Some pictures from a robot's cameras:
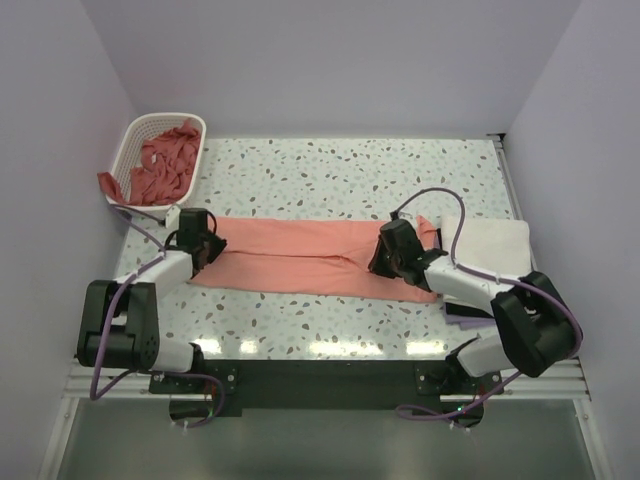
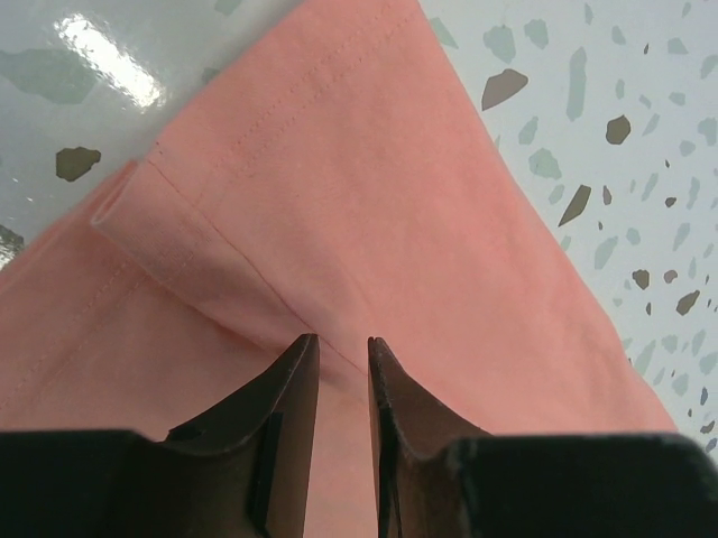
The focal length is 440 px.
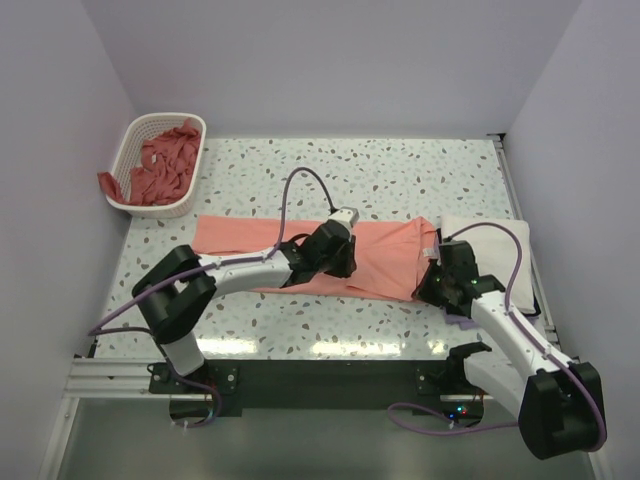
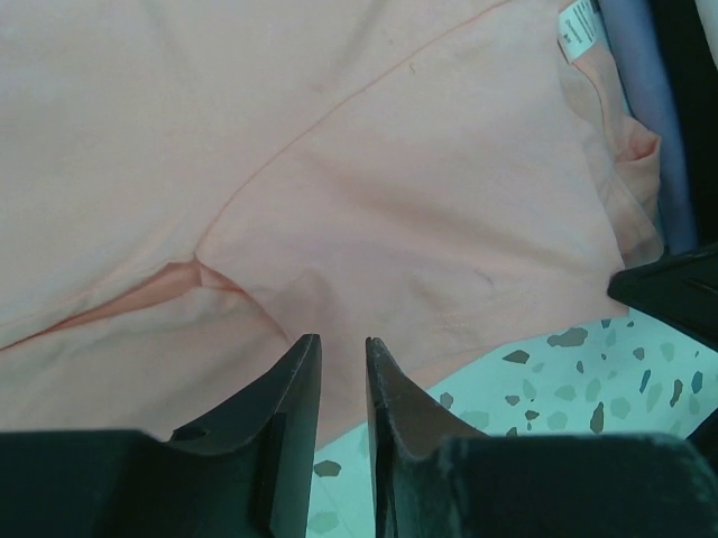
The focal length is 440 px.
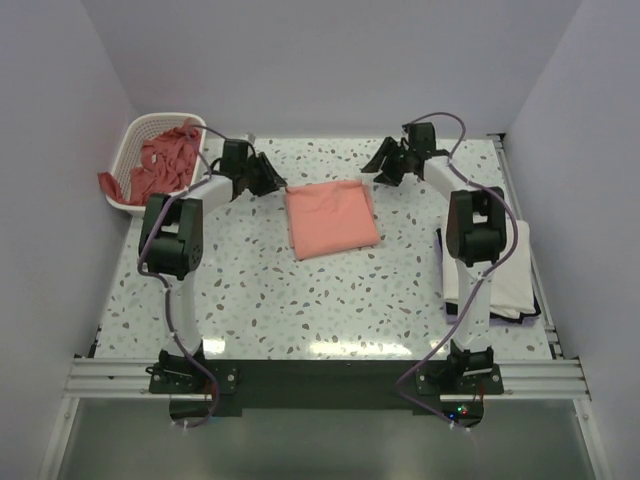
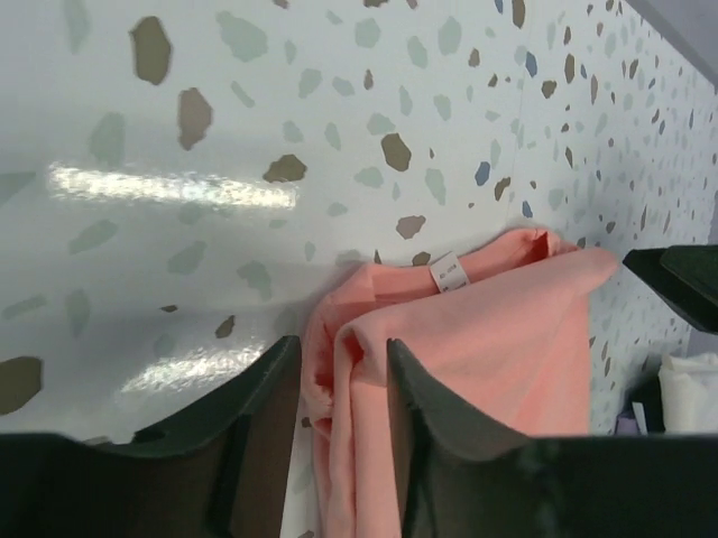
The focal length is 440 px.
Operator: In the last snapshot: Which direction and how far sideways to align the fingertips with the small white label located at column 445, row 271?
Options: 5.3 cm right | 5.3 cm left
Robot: 5.3 cm right
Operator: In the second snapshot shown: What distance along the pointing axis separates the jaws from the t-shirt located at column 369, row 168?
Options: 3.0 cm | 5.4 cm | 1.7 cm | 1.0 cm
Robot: 5.4 cm
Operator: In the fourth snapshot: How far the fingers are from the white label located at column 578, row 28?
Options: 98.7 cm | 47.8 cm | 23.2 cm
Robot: 23.2 cm
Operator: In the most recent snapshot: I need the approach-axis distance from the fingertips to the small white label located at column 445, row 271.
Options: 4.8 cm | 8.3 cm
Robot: 8.3 cm
